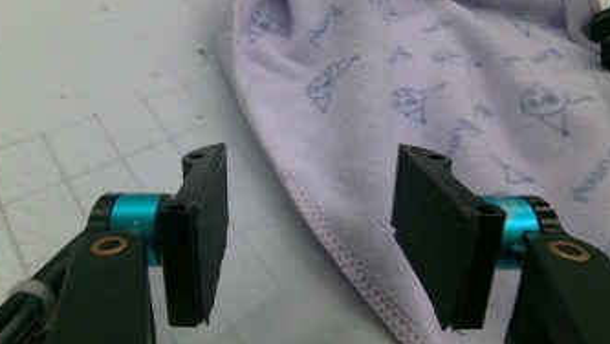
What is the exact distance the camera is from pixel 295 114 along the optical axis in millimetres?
171

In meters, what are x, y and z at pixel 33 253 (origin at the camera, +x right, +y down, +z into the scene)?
(-0.080, 0.024, 0.111)

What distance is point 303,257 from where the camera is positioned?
13.3 cm

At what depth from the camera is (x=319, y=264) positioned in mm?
130

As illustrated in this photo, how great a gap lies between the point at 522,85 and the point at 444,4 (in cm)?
8.0

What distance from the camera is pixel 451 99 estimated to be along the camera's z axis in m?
0.20

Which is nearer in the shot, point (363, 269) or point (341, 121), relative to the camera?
point (363, 269)

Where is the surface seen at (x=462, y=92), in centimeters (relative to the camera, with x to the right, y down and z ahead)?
(7.9, -4.0, 20.5)

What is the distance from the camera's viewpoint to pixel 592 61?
0.895 feet

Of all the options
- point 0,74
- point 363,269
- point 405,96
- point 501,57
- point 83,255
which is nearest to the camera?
point 83,255

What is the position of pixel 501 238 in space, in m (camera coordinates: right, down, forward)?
(0.035, 0.012, 0.074)

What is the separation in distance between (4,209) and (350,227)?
0.356 feet

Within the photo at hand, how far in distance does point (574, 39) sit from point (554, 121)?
124mm

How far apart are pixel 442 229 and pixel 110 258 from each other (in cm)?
6.2

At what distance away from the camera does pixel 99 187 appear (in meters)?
0.13

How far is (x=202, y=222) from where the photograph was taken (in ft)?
0.24

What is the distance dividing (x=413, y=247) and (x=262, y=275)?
0.170ft

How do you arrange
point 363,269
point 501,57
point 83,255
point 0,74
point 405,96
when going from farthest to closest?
point 501,57 > point 405,96 > point 0,74 > point 363,269 > point 83,255

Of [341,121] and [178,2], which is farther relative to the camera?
[178,2]

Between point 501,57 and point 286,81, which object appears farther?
point 501,57

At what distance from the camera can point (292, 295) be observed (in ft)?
0.41

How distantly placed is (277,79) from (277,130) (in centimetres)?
3.2

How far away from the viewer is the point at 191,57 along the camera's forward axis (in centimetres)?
18.2
